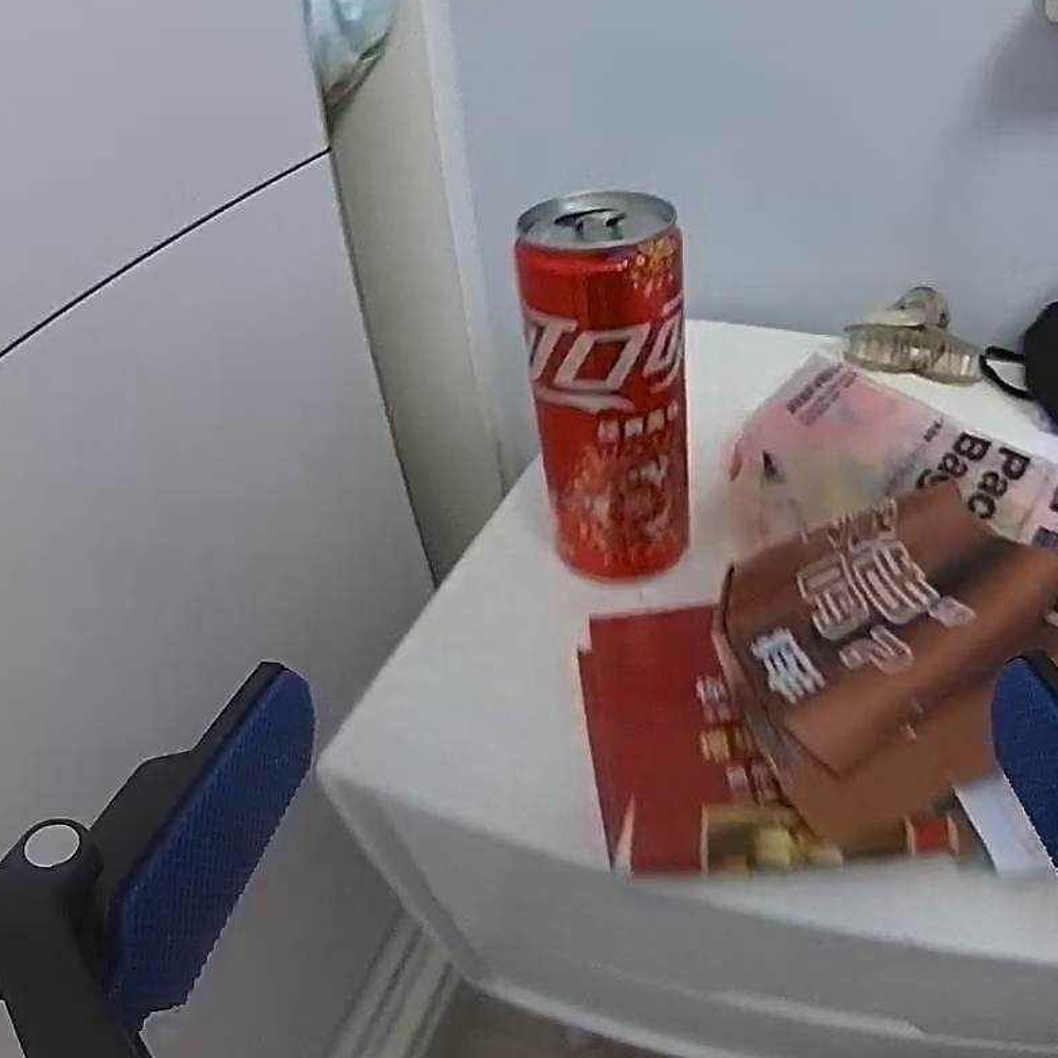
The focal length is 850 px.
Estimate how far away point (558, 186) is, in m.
0.50
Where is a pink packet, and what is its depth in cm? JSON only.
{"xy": [873, 434], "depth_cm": 39.5}
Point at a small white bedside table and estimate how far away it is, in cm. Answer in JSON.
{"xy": [440, 745], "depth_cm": 27.1}
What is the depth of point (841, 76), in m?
0.42
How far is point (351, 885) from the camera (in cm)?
52.4
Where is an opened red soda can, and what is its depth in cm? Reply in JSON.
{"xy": [606, 393], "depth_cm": 28.5}
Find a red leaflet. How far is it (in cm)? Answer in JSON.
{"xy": [657, 715], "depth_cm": 27.8}
